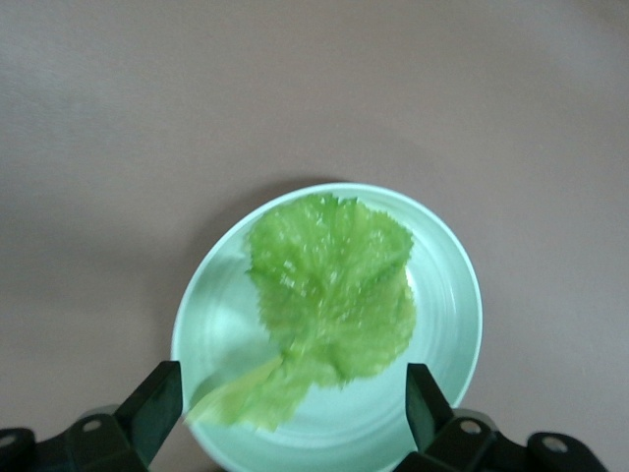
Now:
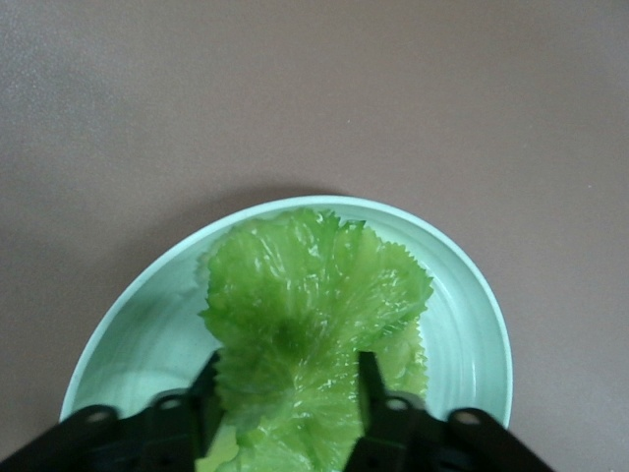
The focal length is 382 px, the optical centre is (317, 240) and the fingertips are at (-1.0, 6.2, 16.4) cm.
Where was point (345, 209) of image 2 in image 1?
[341, 191]
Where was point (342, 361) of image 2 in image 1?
[351, 299]
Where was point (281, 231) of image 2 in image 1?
[295, 211]
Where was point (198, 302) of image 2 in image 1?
[246, 267]
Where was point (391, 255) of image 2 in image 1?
[377, 220]
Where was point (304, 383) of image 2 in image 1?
[326, 316]
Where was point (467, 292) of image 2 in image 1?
[441, 242]
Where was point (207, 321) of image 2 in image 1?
[255, 278]
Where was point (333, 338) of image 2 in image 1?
[343, 284]
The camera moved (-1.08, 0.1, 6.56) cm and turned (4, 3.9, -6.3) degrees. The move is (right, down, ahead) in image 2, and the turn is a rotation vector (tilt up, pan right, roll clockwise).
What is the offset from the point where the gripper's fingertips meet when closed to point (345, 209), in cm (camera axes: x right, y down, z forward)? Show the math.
Match in image 1: (341, 191)
Lens distortion: small
Corrected for the turn = (341, 191) rotated by (-4, -3.9, 6.3) degrees = (319, 219)
Disparity in x = 319 - 345 = -26 px
Pixels from centre = 319 - 317 = 2 px
Depth = (focal length * move right - pixels from centre * move ahead) / disparity = (382 * (-1.08) - 2 * 6.56) / (-26) = (-412.56 - 13.12) / (-26) = -425.68 / (-26) = 16.4 cm
Right of the camera = (x - centre x) * depth / focal length = (345 - 317) * 16.4 / 382 = 1.2 cm
Down from the camera = (y - centre y) * depth / focal length = (209 - 240) * 16.4 / 382 = -1.3 cm
Offset = (right, down, depth) - fingertips = (1.2, -1.3, 16.4) - (-1.0, 6.2, 16.4) = (2.2, -7.5, 0.0) cm
If I closed now, would that point be between the fingertips? no
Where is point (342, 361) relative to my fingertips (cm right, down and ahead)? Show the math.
Match in image 1: (351, 299)
Lens distortion: small
Corrected for the turn = (351, 299) rotated by (-4, -3.9, 6.3) degrees = (317, 328)
Disparity in y = 328 - 361 = -33 px
Pixels from centre = 328 - 240 = 88 px
Depth = (focal length * move down - pixels from centre * move ahead) / disparity = (382 * 0.1 - 88 * 6.56) / (-33) = (38.2 - 577.28) / (-33) = -539.08 / (-33) = 16.3 cm
Right of the camera = (x - centre x) * depth / focal length = (342 - 317) * 16.3 / 382 = 1.1 cm
Down from the camera = (y - centre y) * depth / focal length = (361 - 240) * 16.3 / 382 = 5.2 cm
Offset = (right, down, depth) - fingertips = (1.1, 5.2, 16.3) - (-1.0, 6.2, 16.4) = (2.1, -1.0, -0.1) cm
If I closed now, would that point be between the fingertips? maybe
